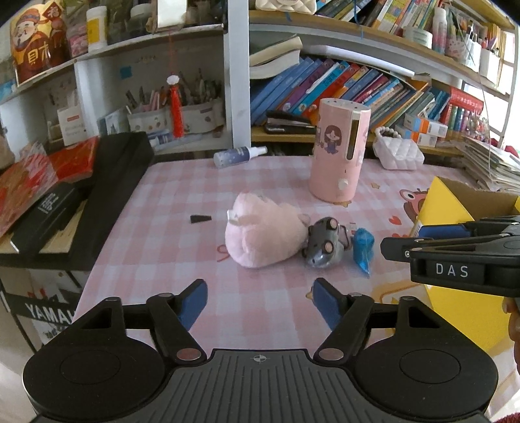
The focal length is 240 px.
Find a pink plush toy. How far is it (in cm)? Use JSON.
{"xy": [266, 232], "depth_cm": 25.6}
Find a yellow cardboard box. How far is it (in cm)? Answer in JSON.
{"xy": [450, 201], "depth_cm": 22.2}
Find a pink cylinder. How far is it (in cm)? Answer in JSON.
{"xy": [342, 129], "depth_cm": 32.0}
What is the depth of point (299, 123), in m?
0.552
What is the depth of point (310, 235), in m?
0.295
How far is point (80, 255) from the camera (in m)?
0.290
